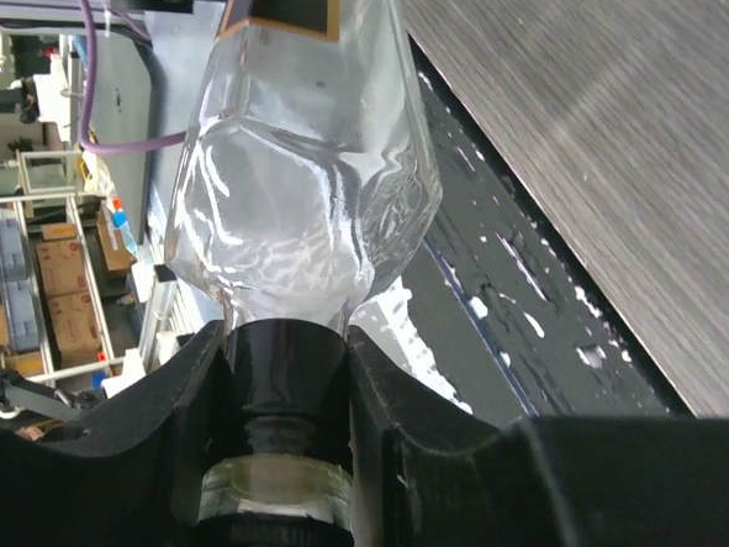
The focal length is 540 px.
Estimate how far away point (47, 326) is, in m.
3.617
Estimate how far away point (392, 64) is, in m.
0.151
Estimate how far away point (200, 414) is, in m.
0.099
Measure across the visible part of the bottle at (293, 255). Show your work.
True span ≈ 6.2 cm
Edges: (168, 228), (394, 278)
Span in the image = √((394 - 168)² + (278 - 228)²) = 231 px
